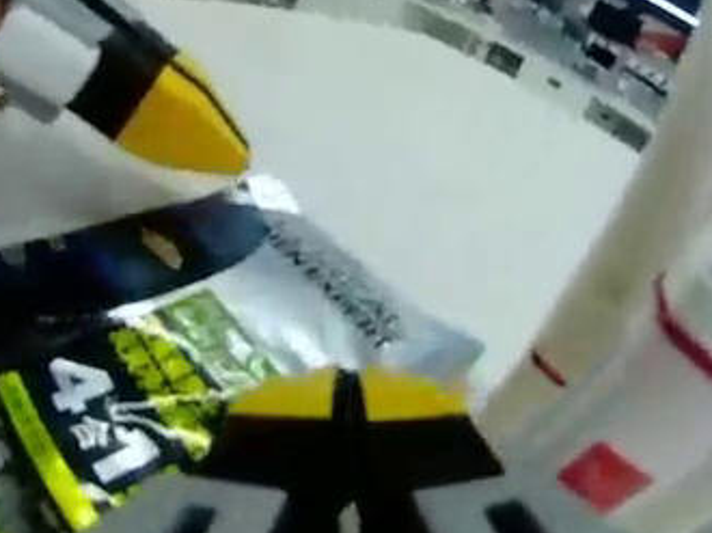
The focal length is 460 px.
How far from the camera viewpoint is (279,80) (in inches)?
15.41

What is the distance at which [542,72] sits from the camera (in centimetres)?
202.3

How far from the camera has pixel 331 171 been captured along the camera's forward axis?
11.58 inches

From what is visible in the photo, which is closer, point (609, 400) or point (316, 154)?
point (609, 400)

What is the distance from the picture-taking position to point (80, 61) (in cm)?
11.7

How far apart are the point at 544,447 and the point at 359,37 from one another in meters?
0.723

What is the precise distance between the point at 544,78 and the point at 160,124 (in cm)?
232.0

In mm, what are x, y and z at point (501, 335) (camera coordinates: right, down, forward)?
(74, 38, 225)

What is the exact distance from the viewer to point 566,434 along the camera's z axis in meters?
0.107

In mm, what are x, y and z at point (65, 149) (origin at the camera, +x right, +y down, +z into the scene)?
(-154, -54, 199)

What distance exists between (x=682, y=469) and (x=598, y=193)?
19.75 inches

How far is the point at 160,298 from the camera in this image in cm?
15.9

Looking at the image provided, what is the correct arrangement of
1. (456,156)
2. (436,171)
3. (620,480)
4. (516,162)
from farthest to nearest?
1. (516,162)
2. (456,156)
3. (436,171)
4. (620,480)

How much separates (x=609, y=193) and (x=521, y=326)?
408mm

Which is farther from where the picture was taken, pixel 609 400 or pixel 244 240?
pixel 244 240

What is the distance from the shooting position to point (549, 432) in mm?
114

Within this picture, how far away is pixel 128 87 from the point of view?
0.130 metres

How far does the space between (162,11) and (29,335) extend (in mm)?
468

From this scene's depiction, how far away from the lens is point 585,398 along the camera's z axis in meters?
0.106

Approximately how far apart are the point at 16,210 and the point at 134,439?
114mm

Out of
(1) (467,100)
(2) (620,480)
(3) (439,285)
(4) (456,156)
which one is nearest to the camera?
(2) (620,480)

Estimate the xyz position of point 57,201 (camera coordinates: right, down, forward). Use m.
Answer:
(-0.134, -0.023, 0.171)

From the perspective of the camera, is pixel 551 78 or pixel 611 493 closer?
pixel 611 493
